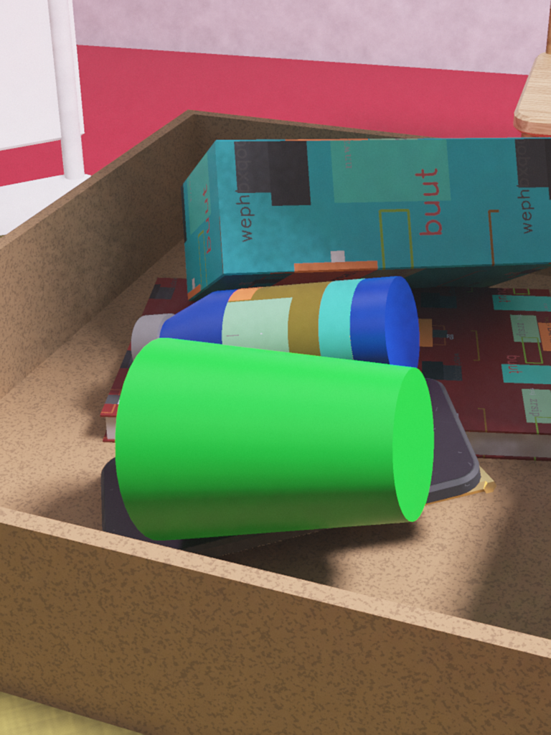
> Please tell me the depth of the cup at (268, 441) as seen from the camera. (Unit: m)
0.410m
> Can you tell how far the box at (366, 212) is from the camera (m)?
0.571m
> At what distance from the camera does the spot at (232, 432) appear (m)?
0.414m
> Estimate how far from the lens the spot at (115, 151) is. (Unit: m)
3.196m
